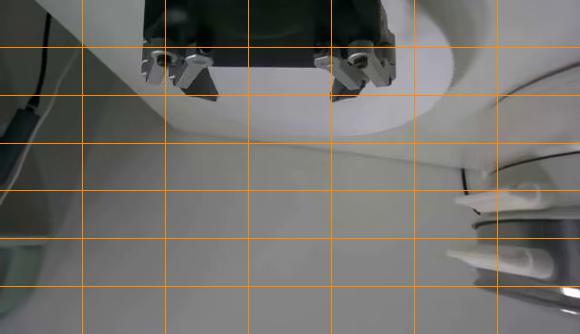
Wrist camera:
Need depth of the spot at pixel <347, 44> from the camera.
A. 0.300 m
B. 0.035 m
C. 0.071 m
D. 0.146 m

D

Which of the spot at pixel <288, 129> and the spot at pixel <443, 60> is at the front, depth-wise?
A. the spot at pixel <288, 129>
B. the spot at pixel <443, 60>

B

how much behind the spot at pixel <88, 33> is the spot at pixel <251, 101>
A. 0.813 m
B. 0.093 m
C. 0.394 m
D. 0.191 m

B

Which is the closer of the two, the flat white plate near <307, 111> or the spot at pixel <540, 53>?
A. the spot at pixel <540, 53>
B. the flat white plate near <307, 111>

A

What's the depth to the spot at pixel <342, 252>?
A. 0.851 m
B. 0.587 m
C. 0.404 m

B

